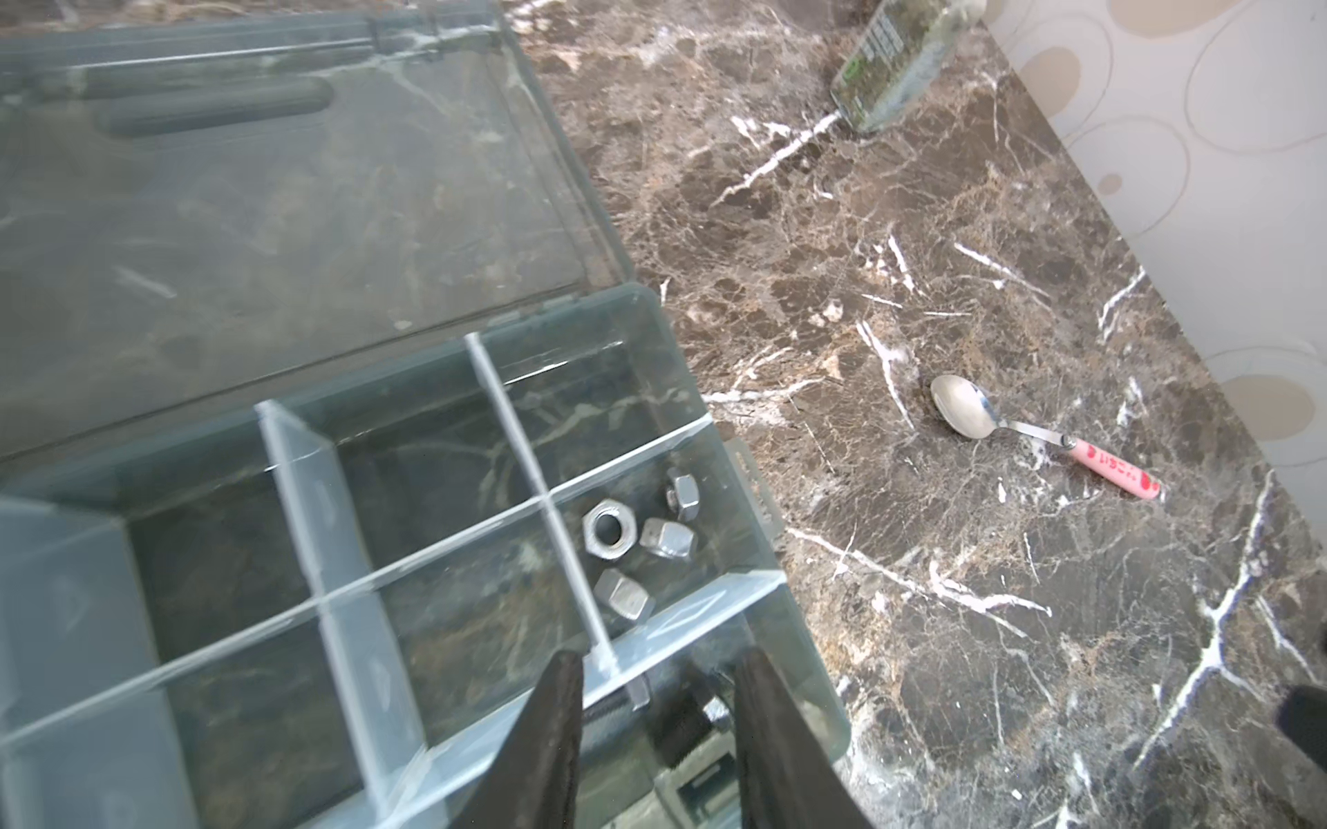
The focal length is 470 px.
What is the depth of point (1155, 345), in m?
0.361
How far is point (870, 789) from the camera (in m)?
0.223
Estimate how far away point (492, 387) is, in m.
0.168
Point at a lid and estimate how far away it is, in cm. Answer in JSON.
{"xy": [283, 194], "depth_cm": 22.8}
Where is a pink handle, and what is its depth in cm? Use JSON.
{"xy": [1122, 473], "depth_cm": 29.8}
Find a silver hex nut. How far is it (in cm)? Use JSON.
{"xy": [665, 537], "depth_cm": 20.3}
